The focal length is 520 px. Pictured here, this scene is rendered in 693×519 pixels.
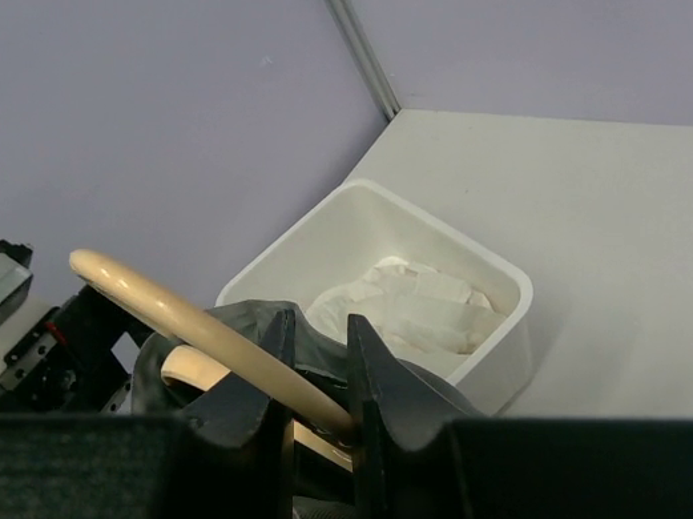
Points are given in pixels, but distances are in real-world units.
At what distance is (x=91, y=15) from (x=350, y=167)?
55.4 cm

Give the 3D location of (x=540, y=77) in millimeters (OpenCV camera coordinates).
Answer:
(309, -290, 834)

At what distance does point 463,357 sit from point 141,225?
0.520m

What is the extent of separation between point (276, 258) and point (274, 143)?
277 millimetres

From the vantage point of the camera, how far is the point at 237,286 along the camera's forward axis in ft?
2.417

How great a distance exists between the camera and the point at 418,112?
1.071 meters

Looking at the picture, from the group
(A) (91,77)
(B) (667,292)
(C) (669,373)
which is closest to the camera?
(C) (669,373)

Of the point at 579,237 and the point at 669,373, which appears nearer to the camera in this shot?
the point at 669,373

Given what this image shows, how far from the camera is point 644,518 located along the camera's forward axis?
0.031 metres

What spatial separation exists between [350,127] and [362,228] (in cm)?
35.1

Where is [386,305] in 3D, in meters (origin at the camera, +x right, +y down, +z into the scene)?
(0.046, 0.054, 0.616)

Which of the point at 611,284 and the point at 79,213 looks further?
the point at 79,213

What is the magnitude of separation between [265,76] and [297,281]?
36.4cm

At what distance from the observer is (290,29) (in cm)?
89.0

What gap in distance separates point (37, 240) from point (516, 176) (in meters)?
0.714

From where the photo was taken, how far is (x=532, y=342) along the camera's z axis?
65.4cm

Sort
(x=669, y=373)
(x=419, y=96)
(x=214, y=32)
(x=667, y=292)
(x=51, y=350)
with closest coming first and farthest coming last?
(x=51, y=350) → (x=669, y=373) → (x=667, y=292) → (x=214, y=32) → (x=419, y=96)

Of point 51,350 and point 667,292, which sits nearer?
point 51,350

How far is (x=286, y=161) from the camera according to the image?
37.76 inches

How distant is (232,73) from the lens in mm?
834

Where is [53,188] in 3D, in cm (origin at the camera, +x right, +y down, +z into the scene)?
(-39.5, -9.6, 68.7)

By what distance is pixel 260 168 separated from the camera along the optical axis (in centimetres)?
92.1

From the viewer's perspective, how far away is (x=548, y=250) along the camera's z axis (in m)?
0.728
